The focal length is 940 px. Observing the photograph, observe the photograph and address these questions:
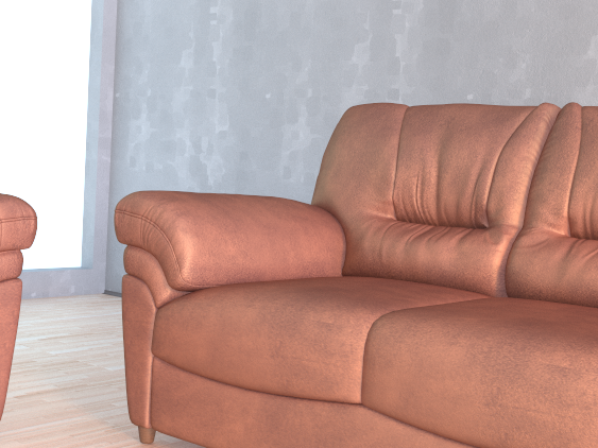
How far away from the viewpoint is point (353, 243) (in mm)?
2741

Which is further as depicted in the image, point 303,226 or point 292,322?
point 303,226

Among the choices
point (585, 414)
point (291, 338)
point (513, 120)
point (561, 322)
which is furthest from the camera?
point (513, 120)

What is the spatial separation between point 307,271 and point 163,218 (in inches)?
19.7

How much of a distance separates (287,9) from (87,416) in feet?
7.67

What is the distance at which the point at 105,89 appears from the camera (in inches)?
198

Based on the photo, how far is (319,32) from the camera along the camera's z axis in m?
4.22

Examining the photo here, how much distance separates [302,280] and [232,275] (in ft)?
0.59

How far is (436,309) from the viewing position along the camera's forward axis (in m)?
2.02

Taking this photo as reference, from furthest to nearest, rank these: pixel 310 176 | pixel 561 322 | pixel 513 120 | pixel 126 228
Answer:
pixel 310 176
pixel 513 120
pixel 126 228
pixel 561 322

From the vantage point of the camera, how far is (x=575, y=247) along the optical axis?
233 cm

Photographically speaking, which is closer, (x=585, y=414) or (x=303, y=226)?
(x=585, y=414)

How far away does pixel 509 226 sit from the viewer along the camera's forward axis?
98.0 inches

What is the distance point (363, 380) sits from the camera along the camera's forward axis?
6.42 ft

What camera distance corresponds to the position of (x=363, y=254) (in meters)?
2.68

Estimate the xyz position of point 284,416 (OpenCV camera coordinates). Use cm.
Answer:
(-3, 43, 209)

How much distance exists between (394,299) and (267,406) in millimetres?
379

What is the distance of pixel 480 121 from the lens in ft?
8.78

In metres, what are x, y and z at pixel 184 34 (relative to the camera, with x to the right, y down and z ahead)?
(-0.57, -0.94, 4.75)

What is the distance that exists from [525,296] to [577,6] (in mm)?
1541

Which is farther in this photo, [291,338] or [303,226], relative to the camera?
[303,226]

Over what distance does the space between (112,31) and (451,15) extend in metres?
2.02

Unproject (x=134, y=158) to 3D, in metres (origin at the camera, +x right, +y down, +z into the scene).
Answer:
(-0.86, -0.34, 4.98)
